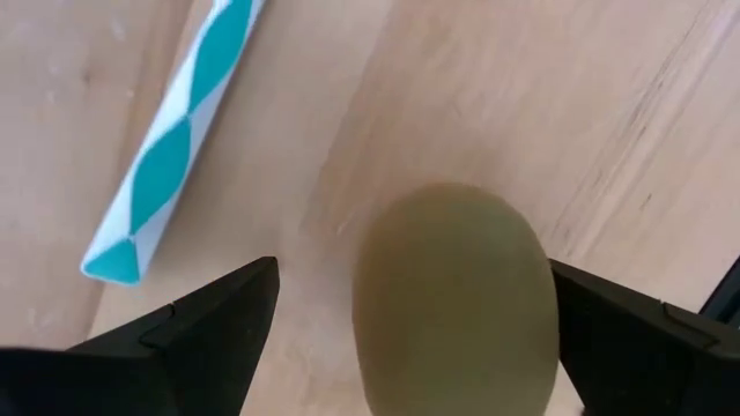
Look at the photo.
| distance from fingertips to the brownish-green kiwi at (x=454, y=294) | 27 mm |
